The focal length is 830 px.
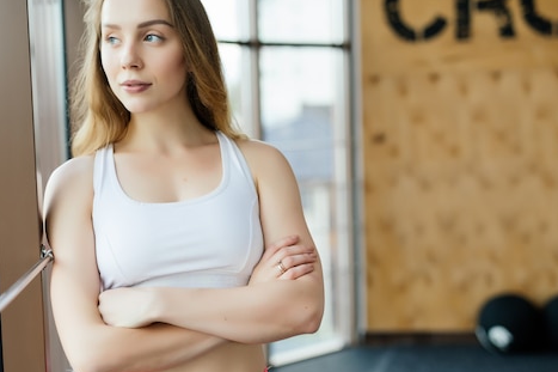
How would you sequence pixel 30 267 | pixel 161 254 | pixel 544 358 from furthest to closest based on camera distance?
pixel 544 358 → pixel 30 267 → pixel 161 254

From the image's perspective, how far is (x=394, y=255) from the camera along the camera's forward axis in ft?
17.3

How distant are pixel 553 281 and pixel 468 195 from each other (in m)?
0.75

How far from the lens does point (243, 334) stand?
145cm

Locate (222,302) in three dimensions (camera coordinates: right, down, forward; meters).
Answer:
(-0.10, 0.20, 1.44)

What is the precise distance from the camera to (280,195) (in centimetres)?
157

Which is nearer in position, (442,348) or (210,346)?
(210,346)

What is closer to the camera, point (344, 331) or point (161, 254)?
point (161, 254)

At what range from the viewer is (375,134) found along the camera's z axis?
17.2 feet

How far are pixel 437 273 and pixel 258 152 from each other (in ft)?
12.7

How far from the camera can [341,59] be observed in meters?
5.22

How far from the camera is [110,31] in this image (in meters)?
1.51

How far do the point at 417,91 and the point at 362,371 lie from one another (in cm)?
175

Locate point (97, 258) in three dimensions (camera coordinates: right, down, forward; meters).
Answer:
(-0.33, 0.13, 1.49)

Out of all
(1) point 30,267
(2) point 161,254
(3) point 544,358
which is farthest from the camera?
(3) point 544,358

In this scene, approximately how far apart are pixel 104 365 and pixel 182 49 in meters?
0.58

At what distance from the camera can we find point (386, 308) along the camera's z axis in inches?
209

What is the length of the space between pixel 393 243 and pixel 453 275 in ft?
1.41

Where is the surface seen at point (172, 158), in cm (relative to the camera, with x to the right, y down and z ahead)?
(-20, -5, 158)

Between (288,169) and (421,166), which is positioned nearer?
(288,169)

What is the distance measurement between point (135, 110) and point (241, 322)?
429mm

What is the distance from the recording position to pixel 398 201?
17.3 feet

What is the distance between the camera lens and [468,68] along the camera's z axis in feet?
17.1
